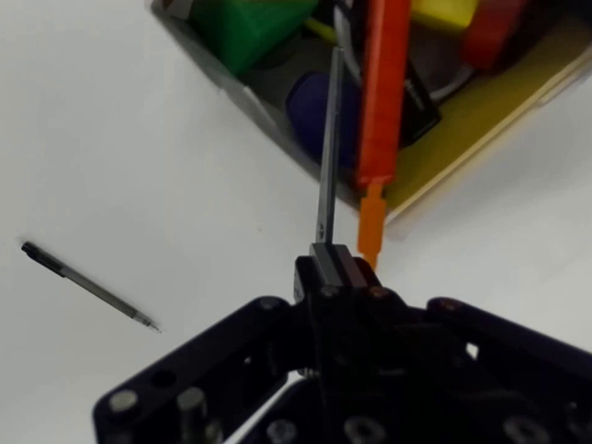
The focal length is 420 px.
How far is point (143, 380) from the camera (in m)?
0.091
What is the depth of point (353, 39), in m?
0.234
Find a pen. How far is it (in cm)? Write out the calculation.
Location: (90, 286)
Edge pixels: (21, 244), (159, 329)
Span in the image = √((159 − 21)² + (329 − 244)²) = 162 px
True span ≈ 14.9 cm
Depth = focal length × true span / span in the image = 420 × 14.9 / 162 = 38.6 cm
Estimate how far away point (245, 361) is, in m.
0.106
